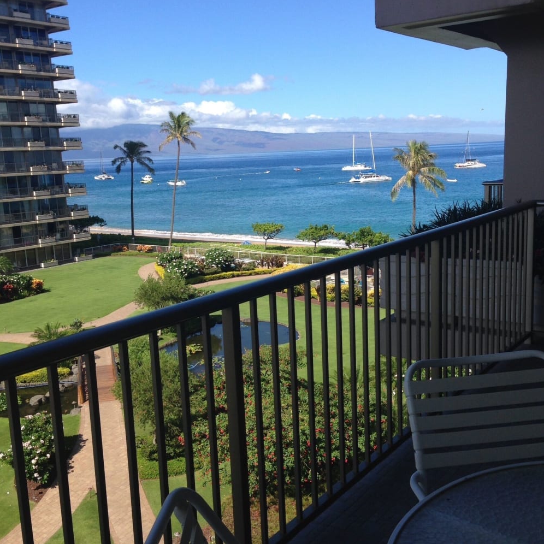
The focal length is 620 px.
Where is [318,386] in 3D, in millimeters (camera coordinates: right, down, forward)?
(883, 2176, 11680)

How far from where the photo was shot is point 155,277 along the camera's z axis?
3991 centimetres

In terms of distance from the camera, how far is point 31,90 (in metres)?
51.9

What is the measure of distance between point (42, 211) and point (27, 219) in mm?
1500

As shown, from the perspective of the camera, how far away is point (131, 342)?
574 inches

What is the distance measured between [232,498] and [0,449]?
11.7m

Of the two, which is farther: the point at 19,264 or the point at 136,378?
the point at 19,264

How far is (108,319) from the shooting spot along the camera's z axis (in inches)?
1210

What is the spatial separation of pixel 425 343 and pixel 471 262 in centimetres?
136

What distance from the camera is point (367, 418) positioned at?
2562mm

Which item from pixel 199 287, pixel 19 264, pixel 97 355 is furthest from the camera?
pixel 19 264

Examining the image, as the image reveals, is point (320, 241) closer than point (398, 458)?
No

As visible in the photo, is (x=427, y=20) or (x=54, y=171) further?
(x=54, y=171)

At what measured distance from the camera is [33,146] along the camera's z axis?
51.2 m

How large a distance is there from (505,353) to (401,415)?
111 cm

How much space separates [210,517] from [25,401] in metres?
18.4

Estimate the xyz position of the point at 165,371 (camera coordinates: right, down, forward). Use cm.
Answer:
(-190, 178, 1105)

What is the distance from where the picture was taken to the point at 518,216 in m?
4.11

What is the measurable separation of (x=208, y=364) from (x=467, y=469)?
4.88 feet

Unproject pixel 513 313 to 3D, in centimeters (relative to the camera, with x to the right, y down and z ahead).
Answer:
(165, 28, 422)

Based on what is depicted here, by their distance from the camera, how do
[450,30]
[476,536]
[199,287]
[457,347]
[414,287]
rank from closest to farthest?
[476,536] < [457,347] < [414,287] < [450,30] < [199,287]

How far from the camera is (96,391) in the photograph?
1.29 meters

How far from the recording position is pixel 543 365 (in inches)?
137
